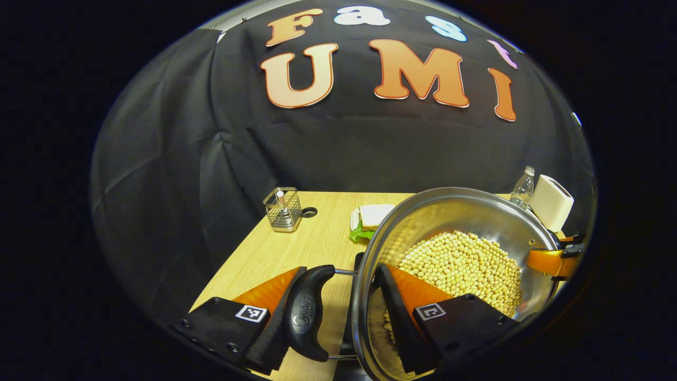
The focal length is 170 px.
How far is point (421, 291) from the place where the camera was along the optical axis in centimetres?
8.4

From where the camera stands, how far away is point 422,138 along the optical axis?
0.519 m

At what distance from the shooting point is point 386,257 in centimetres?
15.3

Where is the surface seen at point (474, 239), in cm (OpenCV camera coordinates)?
(19.9, 7.8, 17.6)

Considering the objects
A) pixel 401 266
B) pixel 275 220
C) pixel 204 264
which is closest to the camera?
pixel 401 266

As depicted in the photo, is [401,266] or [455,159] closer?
[401,266]

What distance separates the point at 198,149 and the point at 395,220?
0.732 meters

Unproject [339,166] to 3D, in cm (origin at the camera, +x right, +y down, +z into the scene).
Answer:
(0.8, -11.2, 64.4)

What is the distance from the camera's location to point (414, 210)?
168 mm

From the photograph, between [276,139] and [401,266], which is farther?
[276,139]

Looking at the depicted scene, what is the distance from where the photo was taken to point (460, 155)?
488 mm

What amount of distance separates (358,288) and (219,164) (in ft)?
2.427

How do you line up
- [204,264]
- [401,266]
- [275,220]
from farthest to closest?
[204,264], [275,220], [401,266]

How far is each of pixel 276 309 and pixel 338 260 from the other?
28.4 centimetres

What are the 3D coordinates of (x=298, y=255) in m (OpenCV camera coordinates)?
(-0.091, 0.165, 0.355)

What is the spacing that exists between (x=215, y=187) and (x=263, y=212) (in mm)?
285

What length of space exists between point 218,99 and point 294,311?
845 millimetres

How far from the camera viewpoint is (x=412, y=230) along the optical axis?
179 millimetres

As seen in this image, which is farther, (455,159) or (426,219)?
(455,159)

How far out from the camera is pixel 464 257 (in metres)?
0.158

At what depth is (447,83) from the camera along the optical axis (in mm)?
370

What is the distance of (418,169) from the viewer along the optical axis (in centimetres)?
57.8

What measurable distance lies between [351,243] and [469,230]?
0.264 meters
